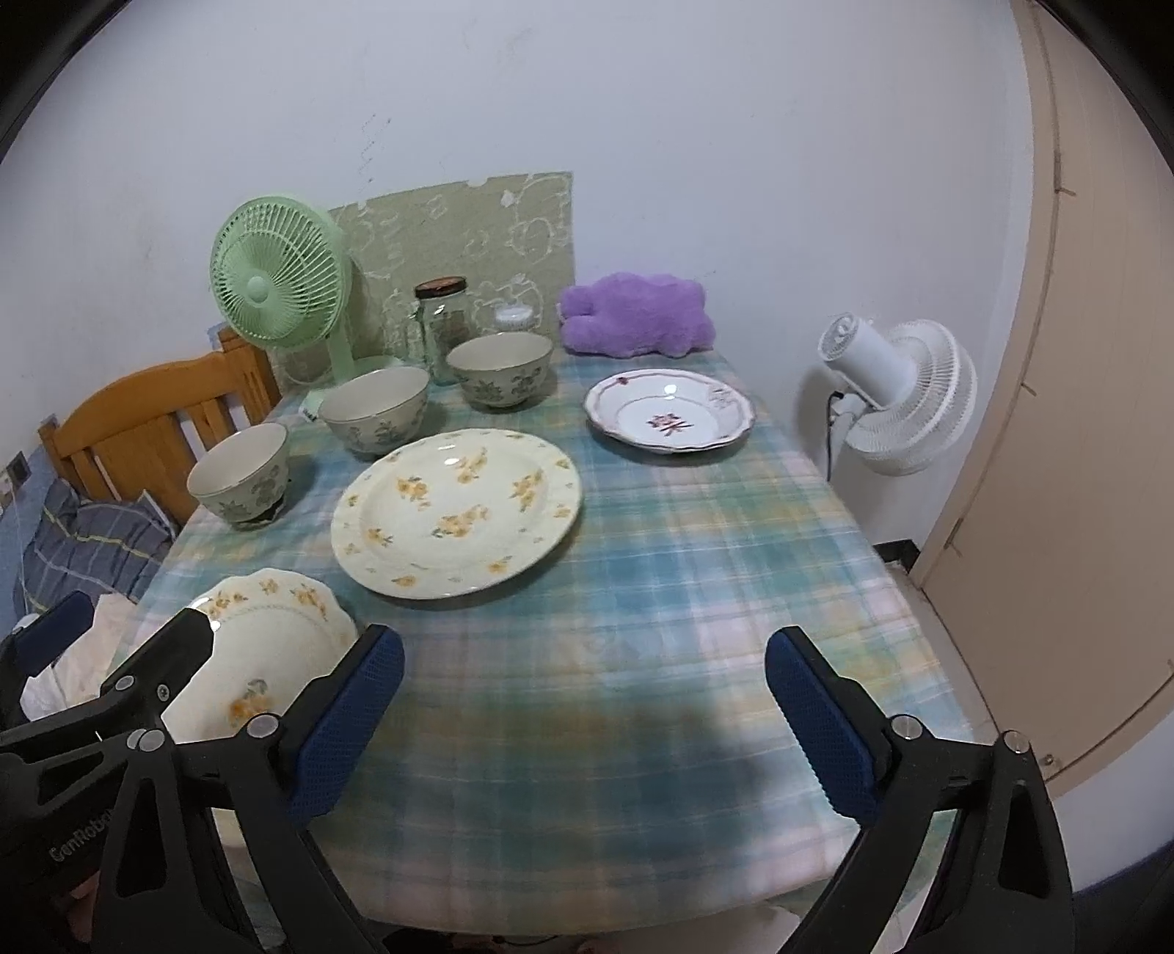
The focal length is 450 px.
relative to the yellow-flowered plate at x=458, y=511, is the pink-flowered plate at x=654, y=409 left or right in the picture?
right
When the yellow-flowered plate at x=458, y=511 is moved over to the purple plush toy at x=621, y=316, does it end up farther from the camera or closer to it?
farther
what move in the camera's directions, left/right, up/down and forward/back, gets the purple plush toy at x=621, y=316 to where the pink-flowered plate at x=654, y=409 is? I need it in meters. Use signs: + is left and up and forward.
-0.025, -0.159, -0.105
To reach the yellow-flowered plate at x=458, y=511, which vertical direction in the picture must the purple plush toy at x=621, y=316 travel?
down
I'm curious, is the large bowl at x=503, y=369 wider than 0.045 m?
Yes
